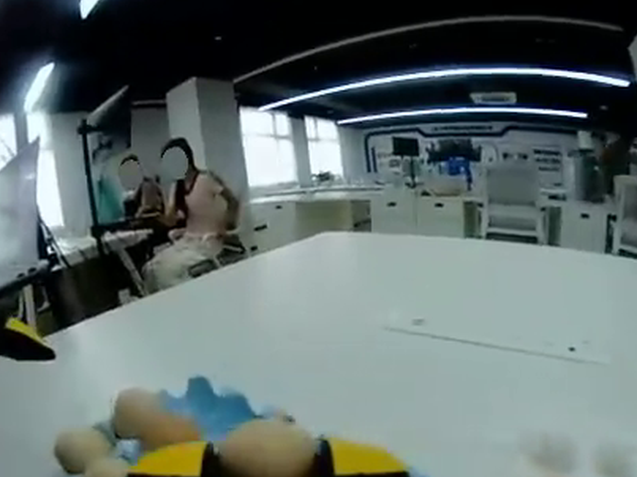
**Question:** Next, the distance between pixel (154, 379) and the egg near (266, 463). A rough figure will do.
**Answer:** Around 0.3 m

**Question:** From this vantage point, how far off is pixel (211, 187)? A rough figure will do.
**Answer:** Around 2.0 m

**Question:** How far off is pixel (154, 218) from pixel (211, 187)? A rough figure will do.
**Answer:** Around 0.5 m

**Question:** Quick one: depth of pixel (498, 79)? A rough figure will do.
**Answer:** Around 4.7 m

